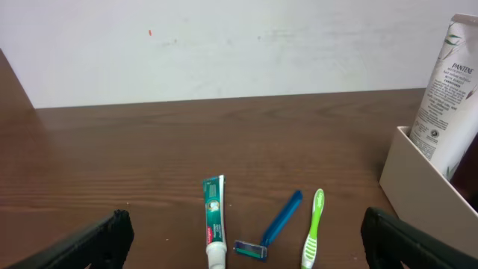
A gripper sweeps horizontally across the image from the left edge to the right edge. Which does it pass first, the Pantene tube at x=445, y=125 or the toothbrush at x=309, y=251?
the toothbrush
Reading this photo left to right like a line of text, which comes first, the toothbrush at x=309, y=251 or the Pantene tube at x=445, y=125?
the toothbrush
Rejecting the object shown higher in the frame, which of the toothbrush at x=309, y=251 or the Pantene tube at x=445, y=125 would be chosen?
the toothbrush
